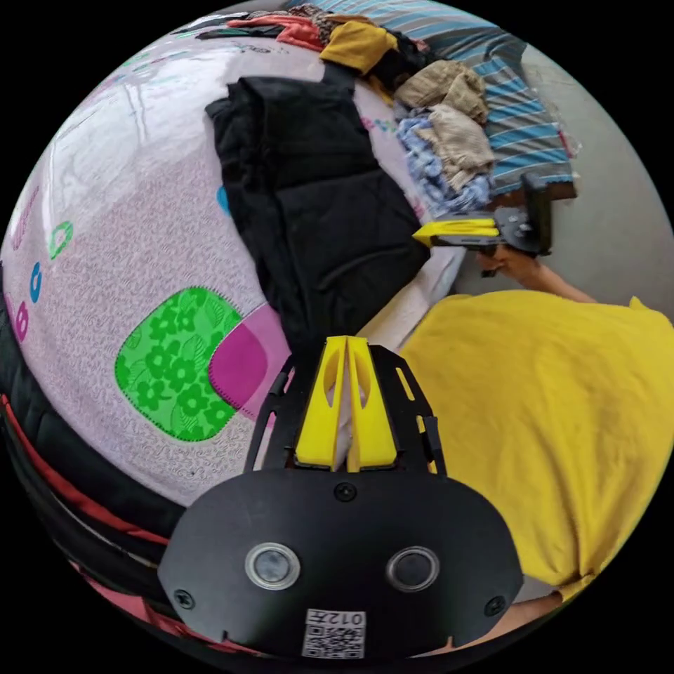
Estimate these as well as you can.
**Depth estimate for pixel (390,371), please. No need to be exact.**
Somewhere near 0.10 m.

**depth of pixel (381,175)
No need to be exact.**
About 0.19 m.

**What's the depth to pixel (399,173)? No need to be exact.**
Roughly 0.29 m.

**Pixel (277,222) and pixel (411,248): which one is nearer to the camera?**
Looks like pixel (277,222).

